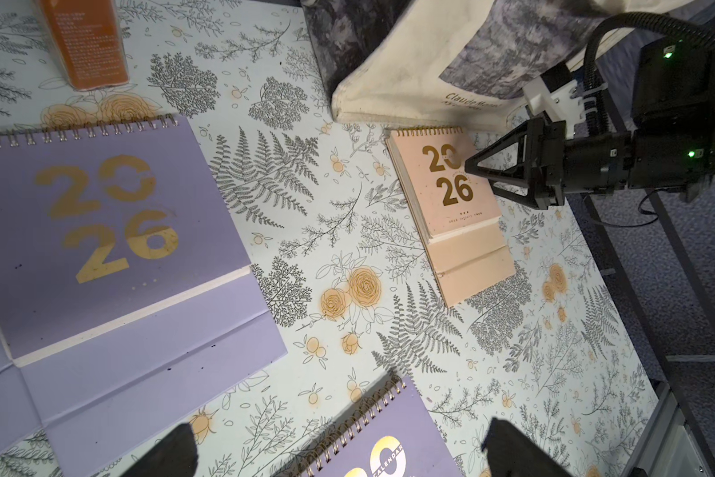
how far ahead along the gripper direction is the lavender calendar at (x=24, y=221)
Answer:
Around 4.8 in to go.
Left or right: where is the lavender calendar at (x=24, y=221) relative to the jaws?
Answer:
Pretty sure it's left.
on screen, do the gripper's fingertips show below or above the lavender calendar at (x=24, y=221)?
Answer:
In the shot, the gripper's fingertips are below the lavender calendar at (x=24, y=221).
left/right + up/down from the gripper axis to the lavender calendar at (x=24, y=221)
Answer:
The gripper should go 8.0 in to the left and 1.0 in up.
